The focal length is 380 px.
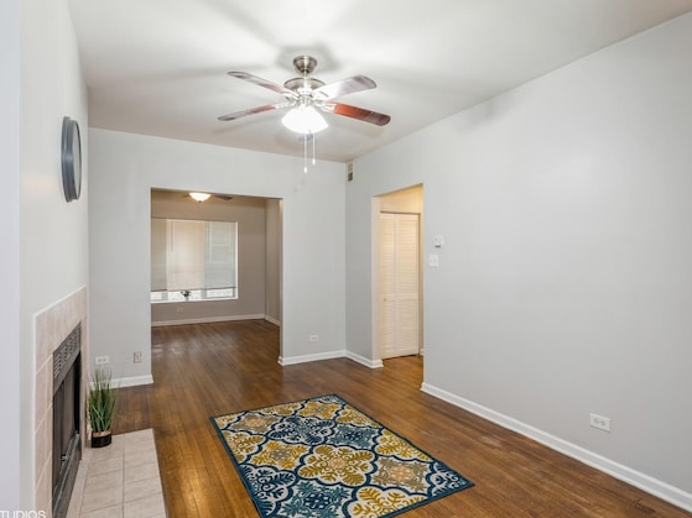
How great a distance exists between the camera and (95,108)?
3.48 m

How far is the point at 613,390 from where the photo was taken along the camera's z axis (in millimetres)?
2517

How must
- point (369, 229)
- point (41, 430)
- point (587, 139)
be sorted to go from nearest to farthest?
point (41, 430), point (587, 139), point (369, 229)

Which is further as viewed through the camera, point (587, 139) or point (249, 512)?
point (587, 139)

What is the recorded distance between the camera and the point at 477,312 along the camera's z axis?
11.5ft

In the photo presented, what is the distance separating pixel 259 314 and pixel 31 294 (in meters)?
7.63

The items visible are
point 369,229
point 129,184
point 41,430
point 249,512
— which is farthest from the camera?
point 369,229

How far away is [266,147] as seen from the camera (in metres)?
4.73

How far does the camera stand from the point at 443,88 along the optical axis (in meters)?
3.11

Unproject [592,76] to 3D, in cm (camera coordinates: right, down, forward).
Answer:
(167, -124, 262)

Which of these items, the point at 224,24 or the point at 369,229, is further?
the point at 369,229

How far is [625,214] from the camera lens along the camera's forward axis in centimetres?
245

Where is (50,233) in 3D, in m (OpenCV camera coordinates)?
(-1.22, -0.11, 1.57)

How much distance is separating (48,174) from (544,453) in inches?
133

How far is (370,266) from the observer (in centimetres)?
497

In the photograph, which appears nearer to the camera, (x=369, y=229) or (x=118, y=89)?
(x=118, y=89)

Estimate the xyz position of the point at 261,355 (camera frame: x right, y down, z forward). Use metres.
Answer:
(-1.22, 1.40, 5.55)

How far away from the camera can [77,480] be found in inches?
87.2

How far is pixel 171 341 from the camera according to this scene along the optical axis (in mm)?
6351

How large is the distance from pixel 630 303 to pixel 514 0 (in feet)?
6.34

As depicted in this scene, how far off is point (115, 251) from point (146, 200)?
2.10ft

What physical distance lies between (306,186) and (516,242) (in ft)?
9.83

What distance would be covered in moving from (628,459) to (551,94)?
2.54 m
